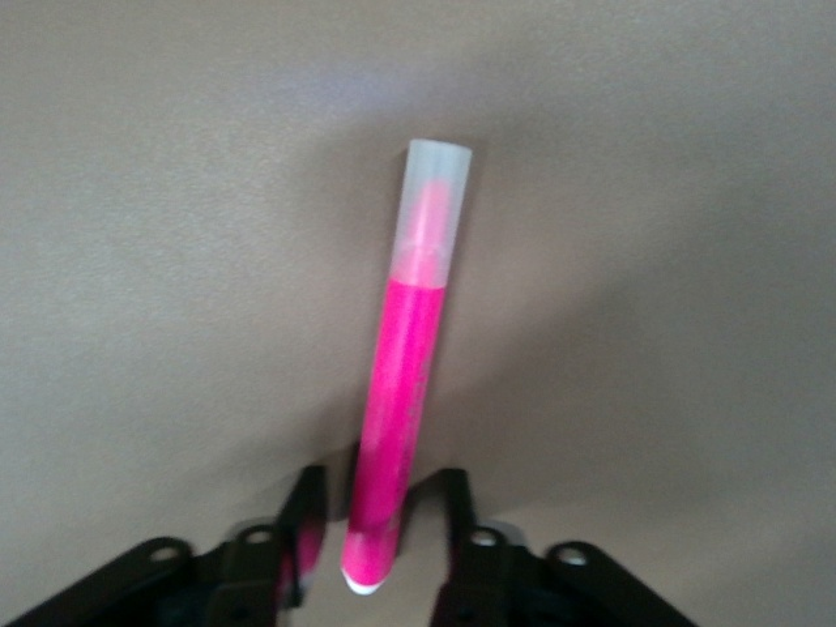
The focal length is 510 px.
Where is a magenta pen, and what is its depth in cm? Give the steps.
Pixel: (412, 353)
Opposite edges: (366, 593), (441, 142)
Size in pixels = √((441 - 366)² + (593 - 142)²) = 457 px
True size ≈ 13.1 cm
Depth = focal length · true size / size in pixels = 510 · 13.1 / 457 = 14.6 cm
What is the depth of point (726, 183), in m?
0.134
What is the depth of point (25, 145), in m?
0.132
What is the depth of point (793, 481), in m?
0.156
